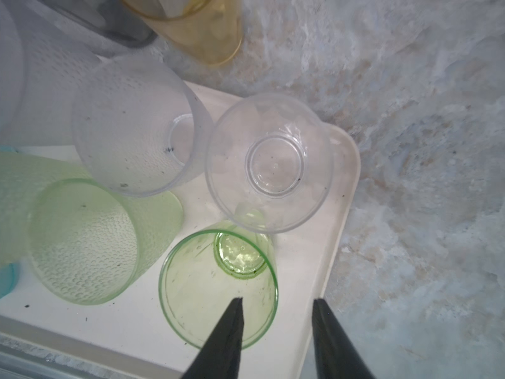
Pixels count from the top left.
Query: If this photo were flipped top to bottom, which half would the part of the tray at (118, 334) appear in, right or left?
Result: left
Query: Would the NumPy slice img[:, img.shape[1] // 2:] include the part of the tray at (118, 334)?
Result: no
